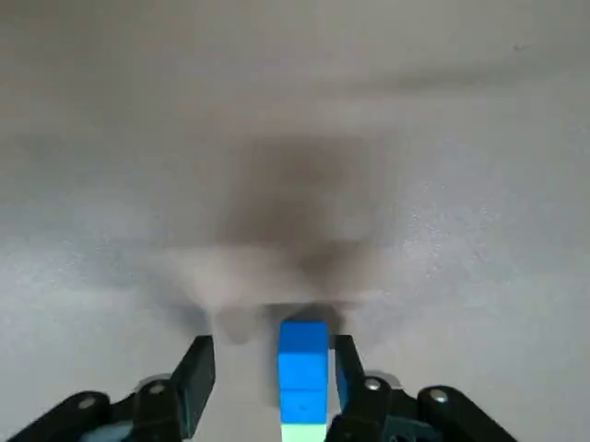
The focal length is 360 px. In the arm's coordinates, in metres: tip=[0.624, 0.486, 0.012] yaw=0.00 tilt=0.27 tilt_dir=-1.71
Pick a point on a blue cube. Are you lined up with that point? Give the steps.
Blue cube: pixel (303, 354)
Where the gripper would land: (276, 347)
Offset right in the image ~ 0.012 m
Offset up in the image ~ 0.015 m
Image right, in the arm's axes = (cos(yaw), sin(yaw)) = (cos(0.00), sin(0.00)) = (1.000, 0.000)
Image up, in the arm's axes = (-sin(yaw), cos(yaw)) = (0.000, 1.000)
Move = offset right * image right + offset up * image up = 0.012 * (1.000, 0.000) + 0.015 * (0.000, 1.000) = (0.012, 0.015) m
Goal = tip + move = (0.624, 0.486) + (0.012, 0.015) = (0.636, 0.501) m
Distance to move = sqrt(0.012**2 + 0.015**2) = 0.019 m
Lined up (within 0.02 m)? 0.019 < 0.02, so yes
